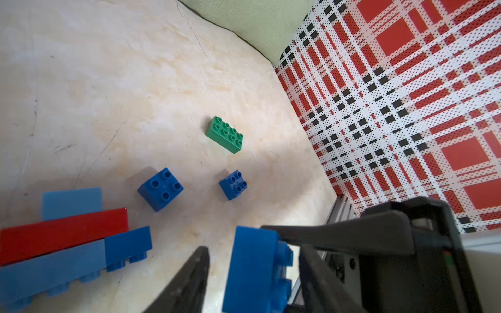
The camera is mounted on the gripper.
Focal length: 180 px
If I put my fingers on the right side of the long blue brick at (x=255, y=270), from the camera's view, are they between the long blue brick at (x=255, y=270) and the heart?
no
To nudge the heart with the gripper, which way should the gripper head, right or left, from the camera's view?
left
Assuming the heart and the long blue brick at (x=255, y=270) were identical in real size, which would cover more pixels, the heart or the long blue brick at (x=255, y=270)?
the long blue brick
